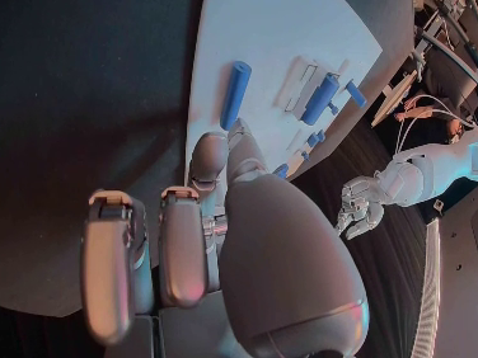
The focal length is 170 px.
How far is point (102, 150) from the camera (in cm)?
9.4
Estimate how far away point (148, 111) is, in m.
0.101
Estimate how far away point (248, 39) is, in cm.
10.5
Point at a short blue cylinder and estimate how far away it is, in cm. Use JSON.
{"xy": [323, 95], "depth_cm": 17.9}
